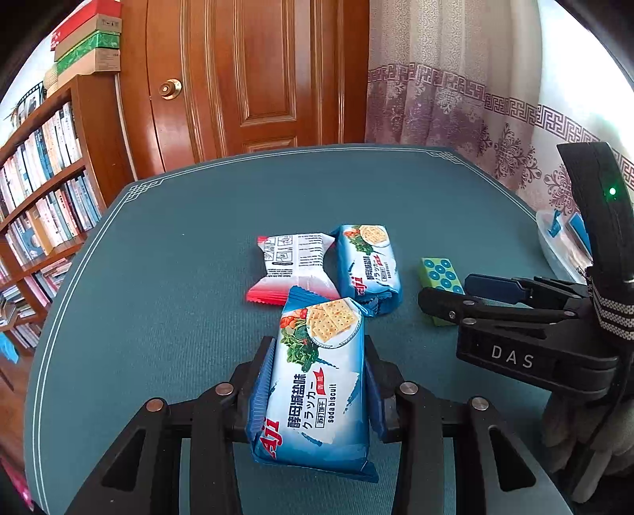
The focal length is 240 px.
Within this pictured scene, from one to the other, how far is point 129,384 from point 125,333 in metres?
0.049

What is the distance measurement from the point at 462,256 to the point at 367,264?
0.121 meters

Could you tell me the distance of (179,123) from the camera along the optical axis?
0.578 meters

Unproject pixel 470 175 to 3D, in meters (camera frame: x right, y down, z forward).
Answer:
(0.306, -0.207, 0.391)

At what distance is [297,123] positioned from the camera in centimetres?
70.6

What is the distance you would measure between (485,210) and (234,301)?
14.12 inches

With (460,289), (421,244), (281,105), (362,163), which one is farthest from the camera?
(281,105)

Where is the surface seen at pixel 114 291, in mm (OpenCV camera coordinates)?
(-210, 14, 186)

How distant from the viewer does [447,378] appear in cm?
13.8

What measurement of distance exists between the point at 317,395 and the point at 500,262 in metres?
0.247

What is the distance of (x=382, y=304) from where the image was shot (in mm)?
170

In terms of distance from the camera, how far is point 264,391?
0.089 meters

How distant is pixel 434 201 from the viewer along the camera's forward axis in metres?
0.300

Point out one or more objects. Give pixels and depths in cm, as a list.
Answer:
- blue-and-white soda biscuit packet [317,380]: 9.6 cm
- teal mat-covered worktop [178,277]: 20.0 cm

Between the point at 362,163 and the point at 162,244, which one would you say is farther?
the point at 362,163

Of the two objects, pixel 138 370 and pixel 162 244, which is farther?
pixel 162 244

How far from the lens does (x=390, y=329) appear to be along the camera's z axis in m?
0.167

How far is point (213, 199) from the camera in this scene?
0.297 m
